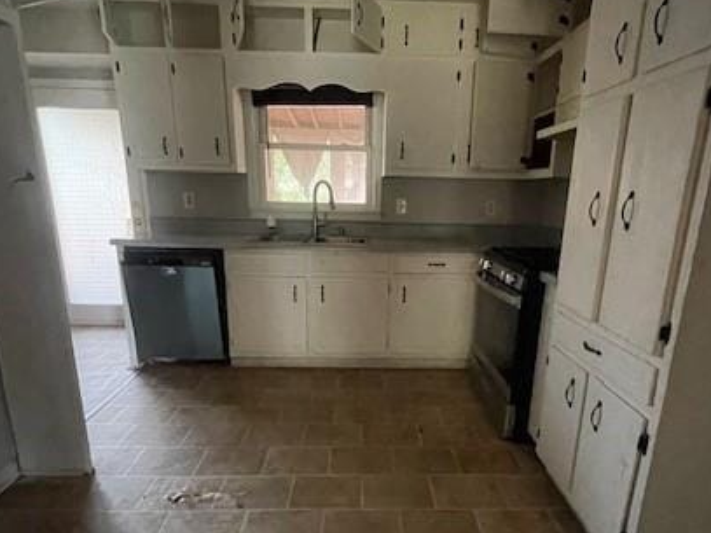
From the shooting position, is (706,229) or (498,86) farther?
(498,86)

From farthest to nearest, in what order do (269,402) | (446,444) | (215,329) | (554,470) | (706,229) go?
(215,329) → (269,402) → (446,444) → (554,470) → (706,229)

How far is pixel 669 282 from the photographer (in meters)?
1.20

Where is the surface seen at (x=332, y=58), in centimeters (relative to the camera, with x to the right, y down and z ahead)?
(-15, -148, 336)

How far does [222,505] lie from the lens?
5.97 ft

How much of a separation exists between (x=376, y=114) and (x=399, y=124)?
32 cm

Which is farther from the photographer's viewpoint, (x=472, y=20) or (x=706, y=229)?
(x=472, y=20)

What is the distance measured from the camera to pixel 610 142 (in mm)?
1563

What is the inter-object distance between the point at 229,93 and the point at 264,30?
581 mm

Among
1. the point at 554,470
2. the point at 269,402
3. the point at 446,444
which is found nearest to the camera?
the point at 554,470

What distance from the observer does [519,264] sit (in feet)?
7.49

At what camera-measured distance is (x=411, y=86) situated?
3.35m

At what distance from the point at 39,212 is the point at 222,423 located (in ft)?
4.55

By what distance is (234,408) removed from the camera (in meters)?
2.71

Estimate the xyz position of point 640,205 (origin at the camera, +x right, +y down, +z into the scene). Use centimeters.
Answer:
(91, -19, 136)

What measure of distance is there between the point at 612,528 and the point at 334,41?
354cm

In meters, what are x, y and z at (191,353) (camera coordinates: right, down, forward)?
(-1.24, 0.68, 3.33)

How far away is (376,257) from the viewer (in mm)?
3189

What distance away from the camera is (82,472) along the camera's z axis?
2050 mm

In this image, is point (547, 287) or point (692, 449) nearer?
point (692, 449)

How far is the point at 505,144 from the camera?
133 inches

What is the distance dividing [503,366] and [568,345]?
625 mm

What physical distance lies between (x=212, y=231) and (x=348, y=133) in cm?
140
